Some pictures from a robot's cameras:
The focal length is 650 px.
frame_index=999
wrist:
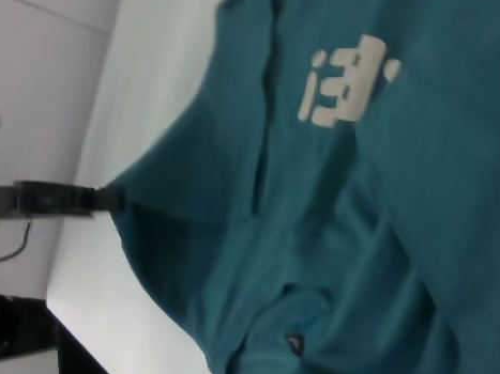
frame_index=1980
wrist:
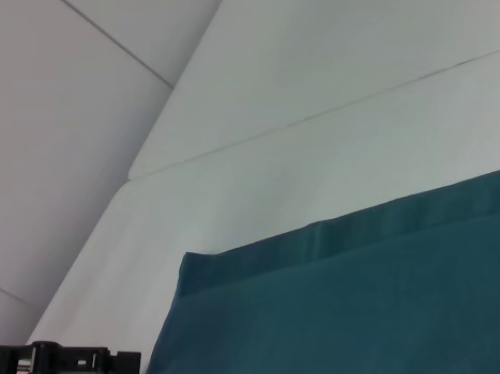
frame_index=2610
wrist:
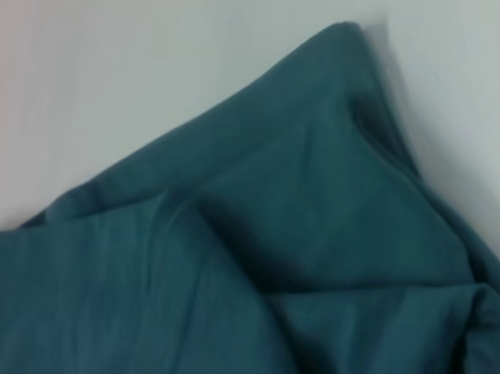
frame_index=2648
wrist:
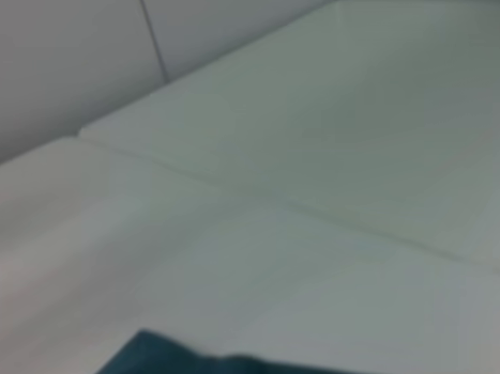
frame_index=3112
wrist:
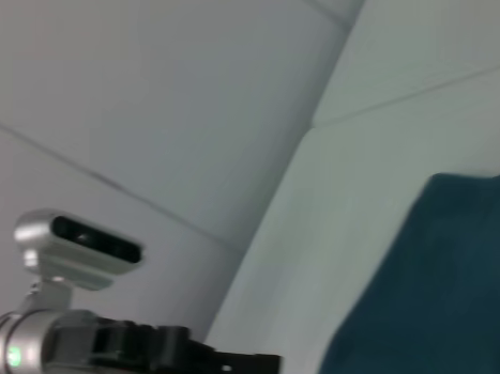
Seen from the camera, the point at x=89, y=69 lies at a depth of 90cm.
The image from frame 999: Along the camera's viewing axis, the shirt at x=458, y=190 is 32cm out.
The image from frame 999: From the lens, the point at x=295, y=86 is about 48cm away.
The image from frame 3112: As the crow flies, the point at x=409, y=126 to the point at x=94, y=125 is 45cm.
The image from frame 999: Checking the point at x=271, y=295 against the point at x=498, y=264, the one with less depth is the point at x=498, y=264.
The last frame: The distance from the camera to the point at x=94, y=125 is 90cm.
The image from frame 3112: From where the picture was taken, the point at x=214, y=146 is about 95cm away.
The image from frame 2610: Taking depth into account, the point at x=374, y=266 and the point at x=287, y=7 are 13cm apart.
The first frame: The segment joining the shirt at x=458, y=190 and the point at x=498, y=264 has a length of 4cm.
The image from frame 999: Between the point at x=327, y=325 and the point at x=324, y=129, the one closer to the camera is the point at x=327, y=325.
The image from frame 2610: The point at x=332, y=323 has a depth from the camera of 22cm.
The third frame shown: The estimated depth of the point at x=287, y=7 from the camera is 29cm.
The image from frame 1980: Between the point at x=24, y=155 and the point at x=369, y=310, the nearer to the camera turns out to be the point at x=369, y=310.
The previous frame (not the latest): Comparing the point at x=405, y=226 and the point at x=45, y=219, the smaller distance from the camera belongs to the point at x=405, y=226.
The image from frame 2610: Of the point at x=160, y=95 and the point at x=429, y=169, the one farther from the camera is the point at x=160, y=95.
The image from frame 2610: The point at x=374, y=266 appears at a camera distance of 23cm.
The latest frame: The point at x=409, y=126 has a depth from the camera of 66cm.
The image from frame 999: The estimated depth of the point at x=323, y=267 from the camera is 40cm.
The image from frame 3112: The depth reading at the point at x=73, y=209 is 89cm.
